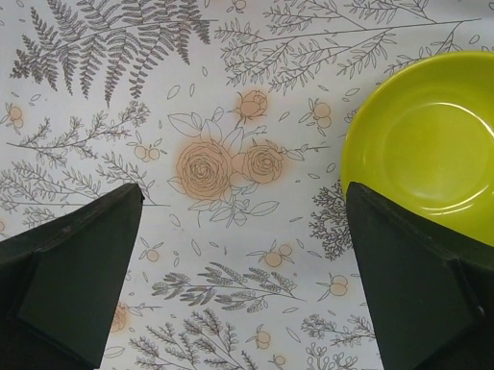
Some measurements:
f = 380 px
Along the tool axis, the yellow bowl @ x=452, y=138 sits beyond the tool tip by 6 centimeters.
Horizontally, the yellow bowl is offset from the gripper to the right.
